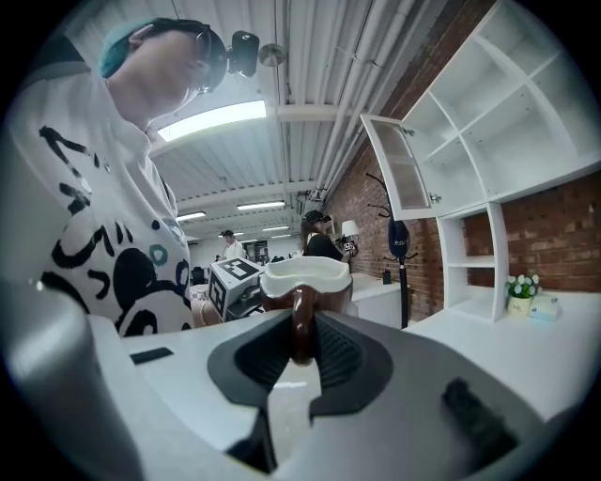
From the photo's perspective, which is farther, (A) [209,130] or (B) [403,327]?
(A) [209,130]

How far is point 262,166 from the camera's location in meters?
2.639

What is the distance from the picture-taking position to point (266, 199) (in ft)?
12.354

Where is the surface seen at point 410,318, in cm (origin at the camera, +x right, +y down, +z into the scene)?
(112.2, 83.1, 113.4)

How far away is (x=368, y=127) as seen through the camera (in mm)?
637

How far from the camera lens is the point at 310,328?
0.313 feet

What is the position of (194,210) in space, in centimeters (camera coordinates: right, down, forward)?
(-314.5, -81.4, 353.3)

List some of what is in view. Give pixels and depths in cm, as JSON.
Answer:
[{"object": "handle", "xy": [300, 329], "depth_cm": 9.4}]

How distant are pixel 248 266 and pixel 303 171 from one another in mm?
3191

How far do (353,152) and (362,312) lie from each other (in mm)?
2135

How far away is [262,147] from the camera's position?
6.856ft

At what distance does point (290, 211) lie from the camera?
4292 millimetres

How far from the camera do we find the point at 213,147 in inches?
72.63

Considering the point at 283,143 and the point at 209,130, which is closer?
the point at 209,130

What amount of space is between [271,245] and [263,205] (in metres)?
1.546

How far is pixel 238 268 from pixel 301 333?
0.165 meters

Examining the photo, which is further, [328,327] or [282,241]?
[282,241]

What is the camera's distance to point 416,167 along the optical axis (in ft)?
1.993
